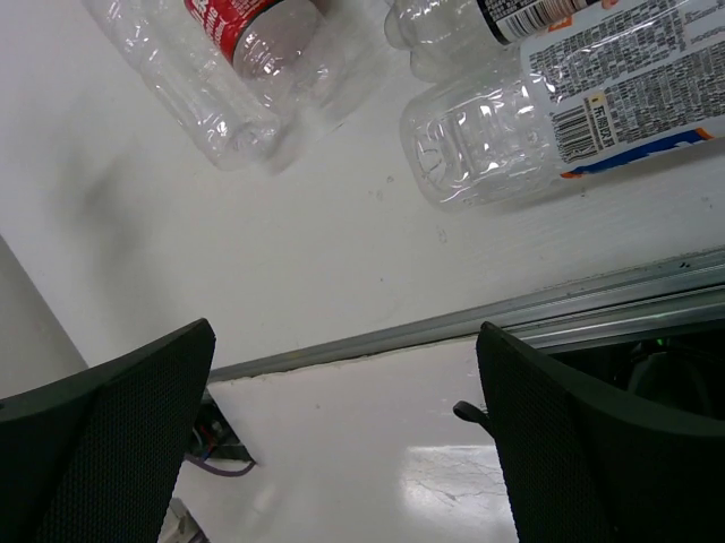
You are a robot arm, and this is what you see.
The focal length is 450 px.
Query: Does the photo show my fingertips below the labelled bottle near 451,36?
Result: Yes.
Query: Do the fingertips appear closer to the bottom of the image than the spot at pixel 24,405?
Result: No.
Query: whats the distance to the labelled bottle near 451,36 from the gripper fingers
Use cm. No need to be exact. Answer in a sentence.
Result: From the fingertips, the distance to the labelled bottle near 451,36 comes to 14 centimeters.
